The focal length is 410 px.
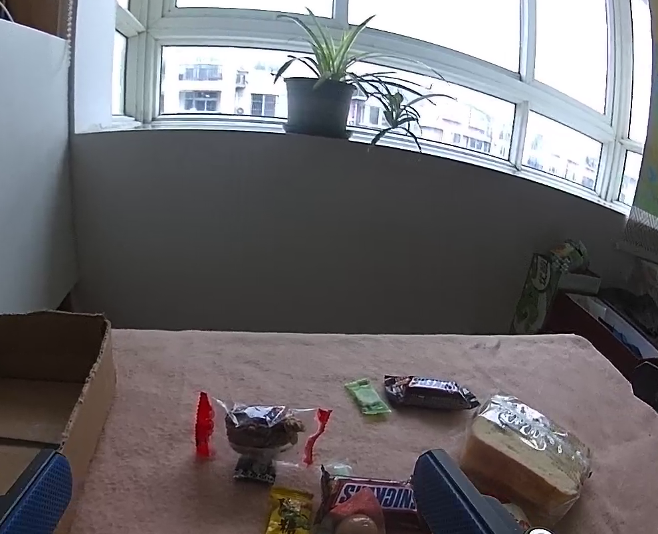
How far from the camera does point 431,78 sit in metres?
1.576

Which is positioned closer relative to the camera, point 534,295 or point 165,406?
point 165,406

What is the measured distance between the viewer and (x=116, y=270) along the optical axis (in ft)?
2.565

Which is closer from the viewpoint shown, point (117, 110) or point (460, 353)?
point (460, 353)

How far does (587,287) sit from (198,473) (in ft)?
3.557

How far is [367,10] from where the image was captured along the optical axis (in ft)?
4.678

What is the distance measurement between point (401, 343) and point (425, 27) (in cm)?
157.6

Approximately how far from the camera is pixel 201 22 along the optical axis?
1.269 m

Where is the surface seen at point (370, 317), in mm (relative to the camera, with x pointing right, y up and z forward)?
(99, -117, 961)

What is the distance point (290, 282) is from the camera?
88.3 cm

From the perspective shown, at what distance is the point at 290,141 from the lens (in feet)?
2.575

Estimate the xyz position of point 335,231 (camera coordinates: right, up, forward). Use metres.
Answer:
(0.014, 0.075, 0.869)

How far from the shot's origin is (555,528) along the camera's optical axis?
0.222 m

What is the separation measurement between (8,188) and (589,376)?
837 millimetres

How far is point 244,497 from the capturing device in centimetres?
22.4

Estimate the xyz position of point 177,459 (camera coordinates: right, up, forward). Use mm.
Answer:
(-100, -130, 240)

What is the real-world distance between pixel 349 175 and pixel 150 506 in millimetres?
734

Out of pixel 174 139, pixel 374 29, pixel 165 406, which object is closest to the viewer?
pixel 165 406

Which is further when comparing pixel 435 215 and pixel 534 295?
pixel 534 295

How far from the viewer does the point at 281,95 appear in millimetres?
1491

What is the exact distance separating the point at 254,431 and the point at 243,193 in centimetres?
62.9

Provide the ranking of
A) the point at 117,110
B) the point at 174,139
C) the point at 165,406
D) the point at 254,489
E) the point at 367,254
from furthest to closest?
the point at 117,110 > the point at 367,254 > the point at 174,139 > the point at 165,406 > the point at 254,489

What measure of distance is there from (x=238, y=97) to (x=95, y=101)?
0.754 meters
